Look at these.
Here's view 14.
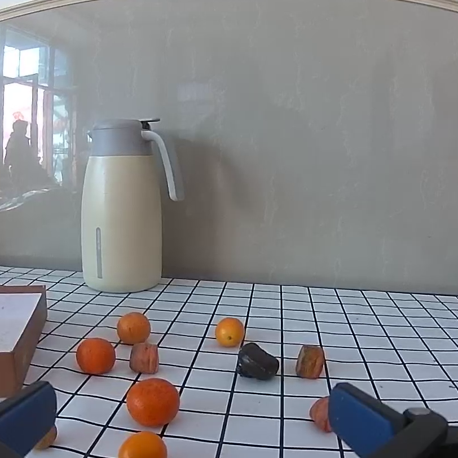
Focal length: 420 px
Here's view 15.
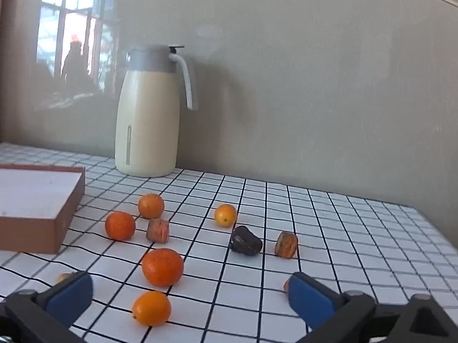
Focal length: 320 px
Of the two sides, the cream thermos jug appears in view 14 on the left.
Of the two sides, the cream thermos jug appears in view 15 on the left.
